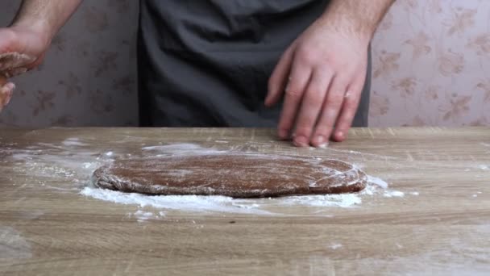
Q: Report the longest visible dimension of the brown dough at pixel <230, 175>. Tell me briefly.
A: Best guess, 0.39m.
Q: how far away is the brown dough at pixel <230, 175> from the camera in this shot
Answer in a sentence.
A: That's 1.31m.
